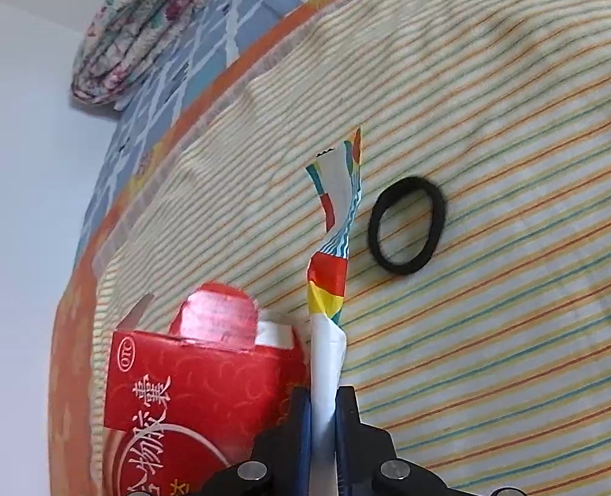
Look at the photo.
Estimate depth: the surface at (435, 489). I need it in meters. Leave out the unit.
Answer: 0.062
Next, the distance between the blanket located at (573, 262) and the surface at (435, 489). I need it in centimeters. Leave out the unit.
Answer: 8.5
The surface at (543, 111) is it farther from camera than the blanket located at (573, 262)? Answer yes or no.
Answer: yes
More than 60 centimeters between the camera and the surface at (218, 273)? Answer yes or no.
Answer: no
